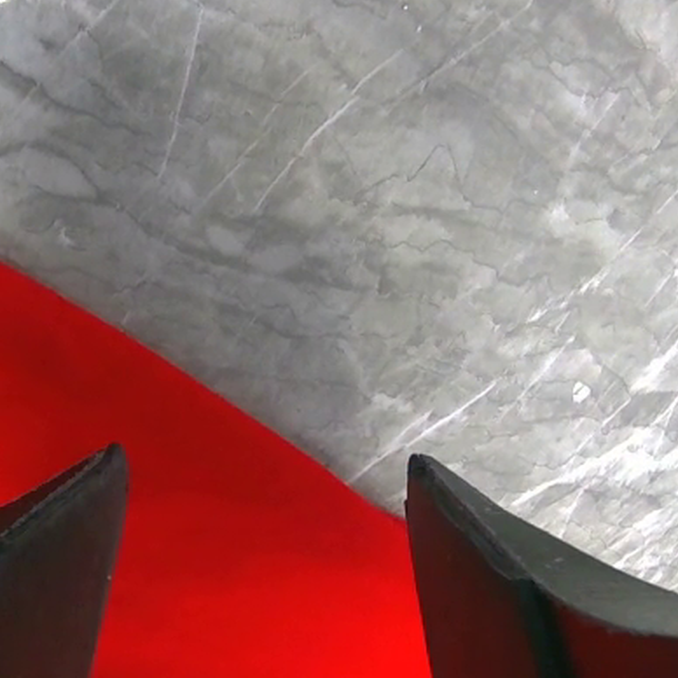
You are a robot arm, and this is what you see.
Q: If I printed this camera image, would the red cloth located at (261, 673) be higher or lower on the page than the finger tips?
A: Lower.
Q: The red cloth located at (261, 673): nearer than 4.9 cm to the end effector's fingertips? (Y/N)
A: N.
